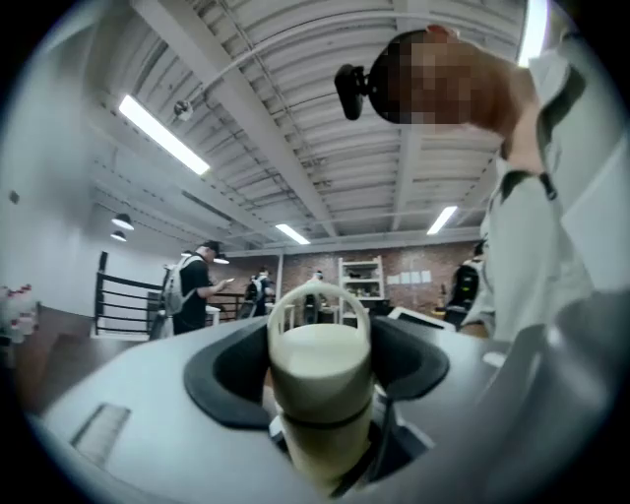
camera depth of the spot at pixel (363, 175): 2.17 m
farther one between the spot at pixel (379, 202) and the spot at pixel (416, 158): the spot at pixel (379, 202)
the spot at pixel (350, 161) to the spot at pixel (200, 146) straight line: 2.17 m
